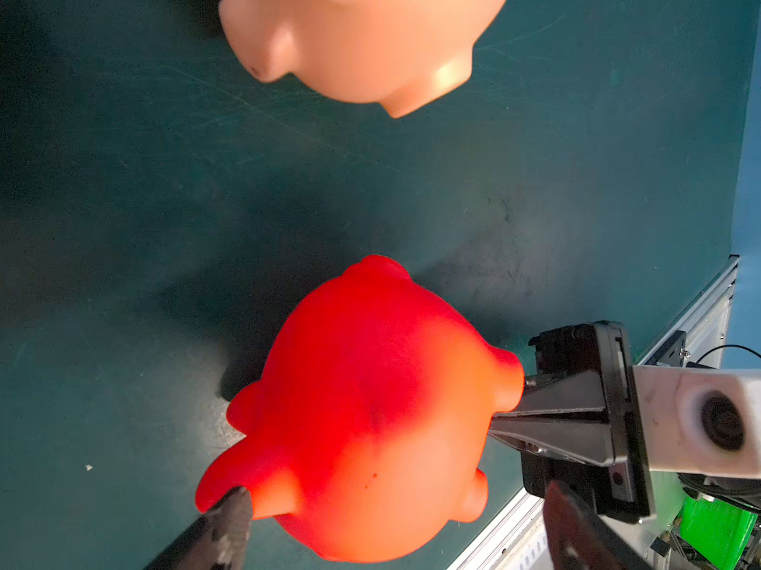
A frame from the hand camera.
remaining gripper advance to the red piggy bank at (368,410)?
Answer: 0.6 inches
